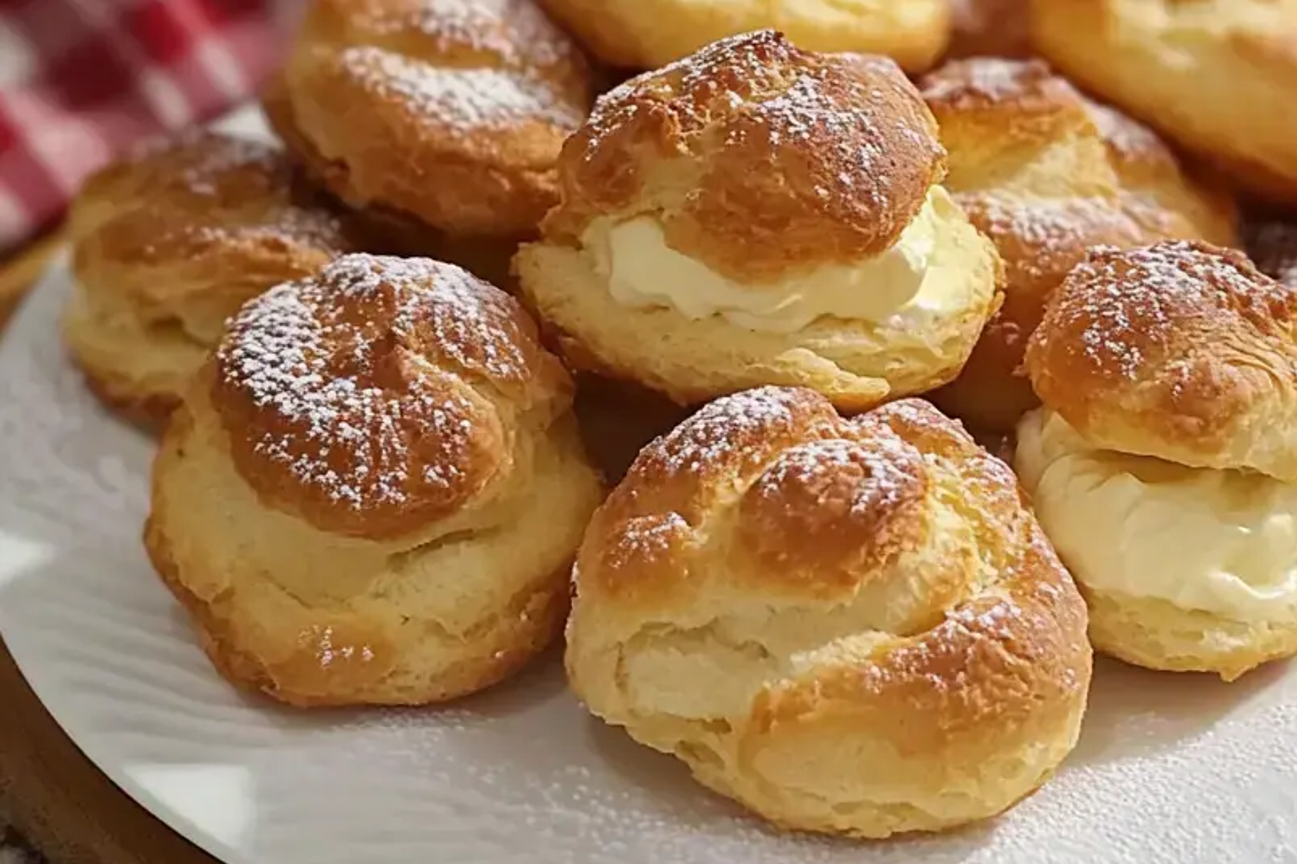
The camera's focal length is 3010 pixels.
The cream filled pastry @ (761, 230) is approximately 0.064 m in width.
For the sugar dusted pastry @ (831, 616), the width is 0.070 m.
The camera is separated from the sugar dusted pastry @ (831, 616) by 0.397 m.
